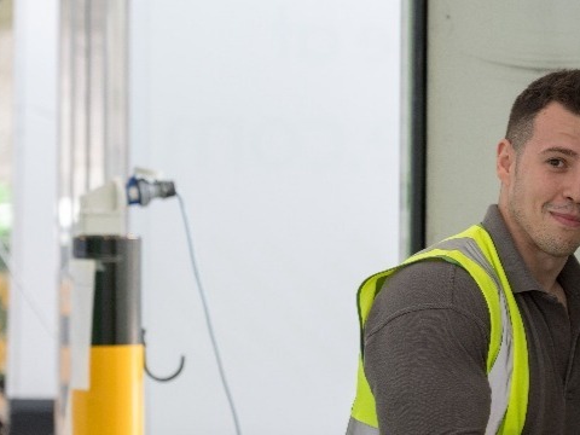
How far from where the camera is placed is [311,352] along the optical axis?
18.3 feet

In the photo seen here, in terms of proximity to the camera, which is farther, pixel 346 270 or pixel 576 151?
pixel 346 270

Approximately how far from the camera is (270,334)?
567cm

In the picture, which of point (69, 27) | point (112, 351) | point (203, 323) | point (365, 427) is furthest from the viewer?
point (69, 27)

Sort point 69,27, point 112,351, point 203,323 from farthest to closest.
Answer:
point 69,27 → point 203,323 → point 112,351

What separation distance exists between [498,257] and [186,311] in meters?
3.53

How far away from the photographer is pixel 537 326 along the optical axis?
252 cm

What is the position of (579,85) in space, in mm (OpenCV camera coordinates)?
(350, -160, 2559)

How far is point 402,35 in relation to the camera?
4148 millimetres

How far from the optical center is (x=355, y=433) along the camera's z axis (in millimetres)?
2492

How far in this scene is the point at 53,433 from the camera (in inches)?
373

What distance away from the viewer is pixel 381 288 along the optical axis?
8.11 feet

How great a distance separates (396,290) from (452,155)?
67.6 inches

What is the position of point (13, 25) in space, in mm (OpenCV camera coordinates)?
(-1259, -873, 9632)

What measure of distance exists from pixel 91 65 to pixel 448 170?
3.01 m

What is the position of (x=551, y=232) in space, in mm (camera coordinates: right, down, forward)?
(318, 18, 2574)

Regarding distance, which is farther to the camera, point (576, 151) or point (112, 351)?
point (112, 351)

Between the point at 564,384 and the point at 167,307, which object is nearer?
the point at 564,384

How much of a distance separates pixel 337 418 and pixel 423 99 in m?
1.58

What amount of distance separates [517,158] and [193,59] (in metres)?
3.28

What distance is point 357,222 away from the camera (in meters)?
5.44

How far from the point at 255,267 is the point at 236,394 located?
14.4 inches

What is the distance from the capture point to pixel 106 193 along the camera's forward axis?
5.08 m
